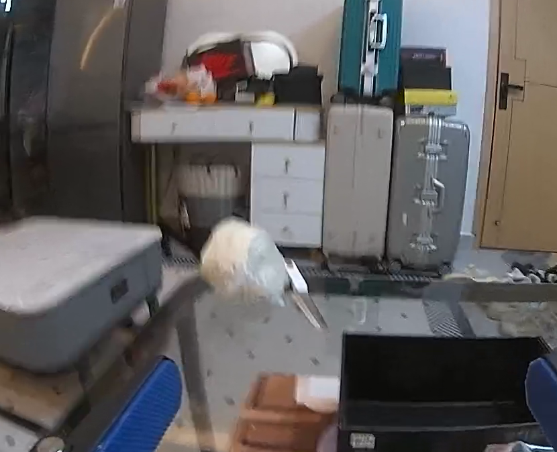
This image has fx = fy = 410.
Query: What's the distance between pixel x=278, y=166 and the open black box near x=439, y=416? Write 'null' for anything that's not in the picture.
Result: 1.64 metres.
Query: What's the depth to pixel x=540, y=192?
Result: 2.08 metres.
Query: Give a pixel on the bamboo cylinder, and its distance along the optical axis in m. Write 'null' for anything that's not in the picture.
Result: null
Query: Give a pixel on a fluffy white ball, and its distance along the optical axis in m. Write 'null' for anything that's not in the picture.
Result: x=241, y=261, 0.51 metres
